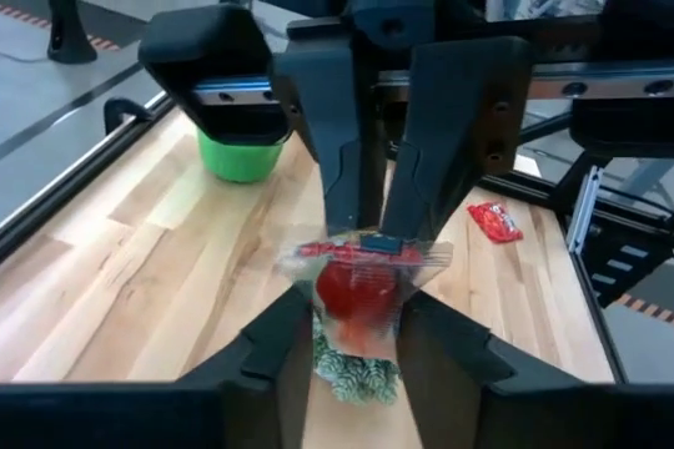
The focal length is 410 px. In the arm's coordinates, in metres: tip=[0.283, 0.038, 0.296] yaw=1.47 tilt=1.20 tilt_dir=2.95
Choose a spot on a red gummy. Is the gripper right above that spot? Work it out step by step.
Red gummy: pixel (351, 299)
Going straight down, the gripper lands at: (354, 299)
Gap right in the picture ≈ -0.004 m
Gap up in the picture ≈ -0.007 m
Picture right, in the arm's axes = (cos(yaw), sin(yaw)) = (cos(1.47), sin(1.47)) = (0.101, 0.995)
Picture up, in the arm's axes = (-sin(yaw), cos(yaw)) = (-0.995, 0.101)
Move = gap right × picture right + gap up × picture up = -0.004 × (0.101, 0.995) + (-0.007) × (-0.995, 0.101) = (0.007, -0.005) m
New position = tip + move = (0.283, 0.038) + (0.007, -0.005) = (0.290, 0.033) m
Distance to move = √(0.007² + (-0.005)²) = 0.009 m
Lined up (within 0.02 m)? 0.009 < 0.02, so yes
